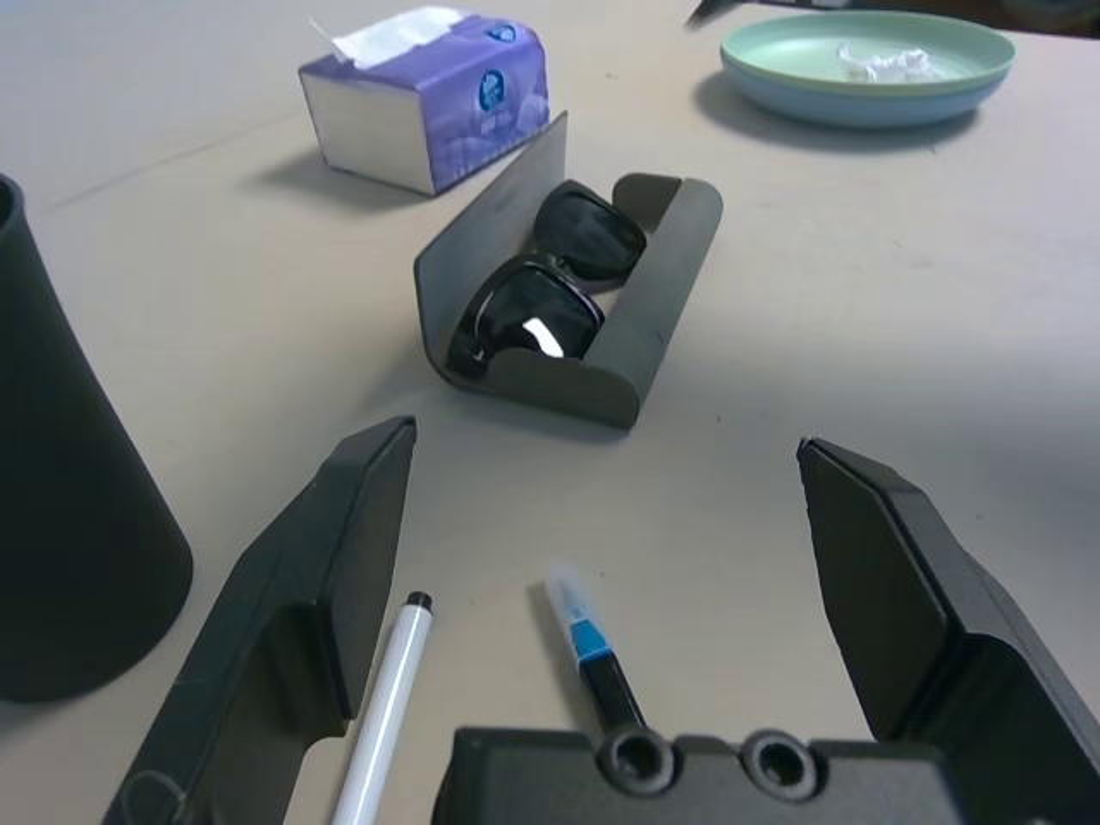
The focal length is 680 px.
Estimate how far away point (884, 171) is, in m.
0.410
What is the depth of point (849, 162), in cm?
41.9
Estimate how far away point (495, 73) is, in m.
0.403
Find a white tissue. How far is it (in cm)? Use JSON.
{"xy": [906, 67], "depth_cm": 49.9}
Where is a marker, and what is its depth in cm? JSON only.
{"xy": [597, 662], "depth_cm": 18.7}
